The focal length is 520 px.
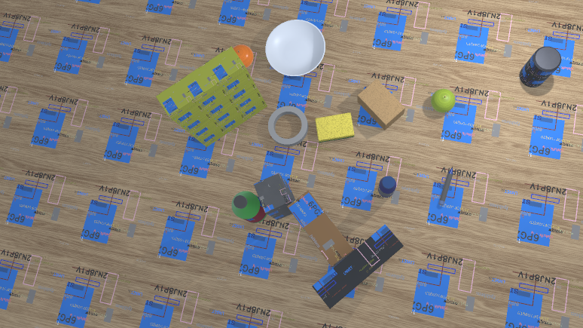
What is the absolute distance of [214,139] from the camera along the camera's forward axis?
1.435 meters

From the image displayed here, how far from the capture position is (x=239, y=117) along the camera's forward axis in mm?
1399

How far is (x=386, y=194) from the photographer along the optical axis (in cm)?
131.3

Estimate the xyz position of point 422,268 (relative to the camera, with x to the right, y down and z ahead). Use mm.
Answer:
(330, 265, 1313)

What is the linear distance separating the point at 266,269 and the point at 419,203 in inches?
17.05

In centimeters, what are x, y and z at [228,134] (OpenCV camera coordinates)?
(-17.3, -8.1, 144.9)

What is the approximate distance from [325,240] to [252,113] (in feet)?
1.480

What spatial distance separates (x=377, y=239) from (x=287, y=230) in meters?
0.376

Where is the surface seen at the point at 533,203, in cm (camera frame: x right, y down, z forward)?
(61.4, 9.9, 130.9)

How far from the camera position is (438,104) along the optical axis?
1.340 m

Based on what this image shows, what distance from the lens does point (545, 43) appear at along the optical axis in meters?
1.387

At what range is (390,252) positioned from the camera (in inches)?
40.97

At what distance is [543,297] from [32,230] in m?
1.353

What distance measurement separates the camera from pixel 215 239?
54.95 inches

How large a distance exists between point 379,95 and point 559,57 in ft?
1.452

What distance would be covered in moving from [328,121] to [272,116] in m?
0.154

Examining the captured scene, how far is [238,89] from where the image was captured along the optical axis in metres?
1.249

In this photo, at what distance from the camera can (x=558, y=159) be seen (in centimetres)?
132.3
